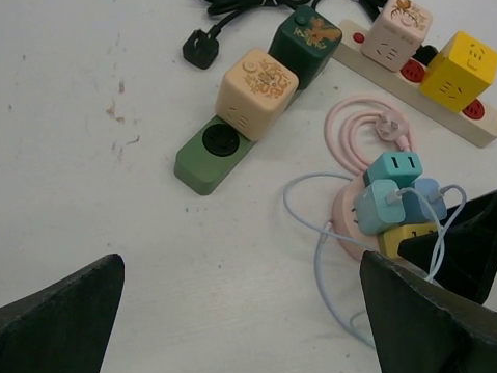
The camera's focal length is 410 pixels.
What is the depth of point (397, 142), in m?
0.494
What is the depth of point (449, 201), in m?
0.479
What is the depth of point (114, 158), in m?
0.397
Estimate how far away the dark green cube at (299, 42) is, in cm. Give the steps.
Actual span ≈ 5.9 cm
Edge pixels: (279, 26), (325, 63)
Apparent span = √((325 − 279)² + (63 − 26)²) = 59 px
Depth = focal length × actual span ÷ apparent span = 410 × 5.9 ÷ 59 = 41.0 cm
